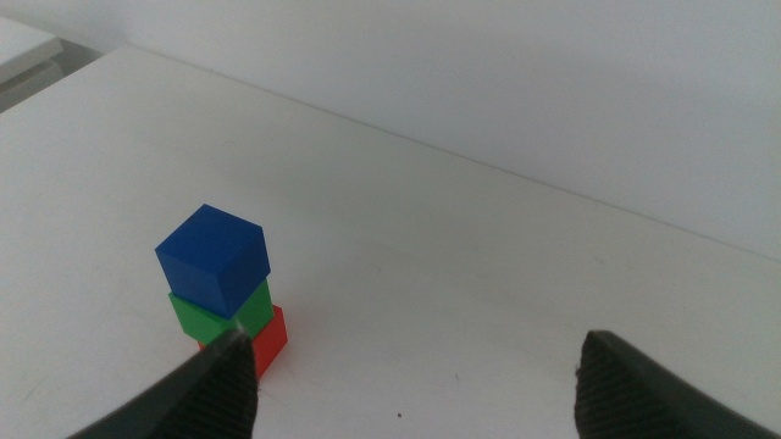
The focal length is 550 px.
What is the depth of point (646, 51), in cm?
50.6
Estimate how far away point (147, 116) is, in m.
0.713
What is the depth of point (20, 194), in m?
0.614
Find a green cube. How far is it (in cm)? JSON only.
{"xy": [204, 324], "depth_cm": 41.8}
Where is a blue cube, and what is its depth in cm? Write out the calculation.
Position in the image: (212, 256)
Endpoints: (178, 227), (251, 291)
Size in the image = √((251 - 178)² + (291 - 227)²) = 97 px
Physical size ≈ 6.9 cm
Distance = focal length × physical size / size in the image = 550 × 6.9 / 97 = 39.1 cm
